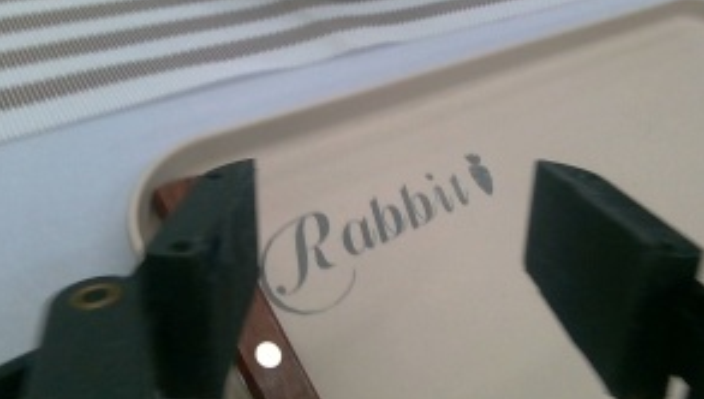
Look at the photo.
range to the spot at pixel column 248, row 359 (cm):
12.6
estimated depth of the spot at pixel column 467, row 304 (cm):
16.3
the spot at pixel column 246, row 294 depth (cm):
9.2
direct distance the spot at pixel column 352, row 15–the spot at pixel column 356, row 284 (cm):
15.4
the spot at pixel column 339, row 10 camera distance (cm):
26.0
the spot at pixel column 267, row 304 depth (cm):
13.7
